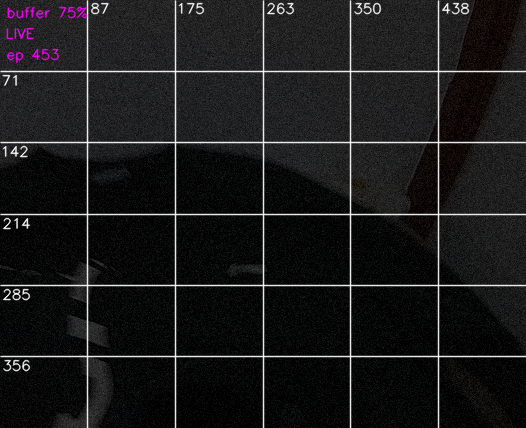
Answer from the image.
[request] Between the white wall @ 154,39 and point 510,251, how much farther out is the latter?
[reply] by 0.184 m
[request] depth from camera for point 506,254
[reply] That's 0.554 m.
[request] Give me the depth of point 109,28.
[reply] About 0.335 m.
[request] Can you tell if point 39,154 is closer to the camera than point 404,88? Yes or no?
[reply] yes
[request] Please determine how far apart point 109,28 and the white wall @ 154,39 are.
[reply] 0.049 m
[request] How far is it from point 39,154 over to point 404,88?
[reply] They're about 0.505 m apart.
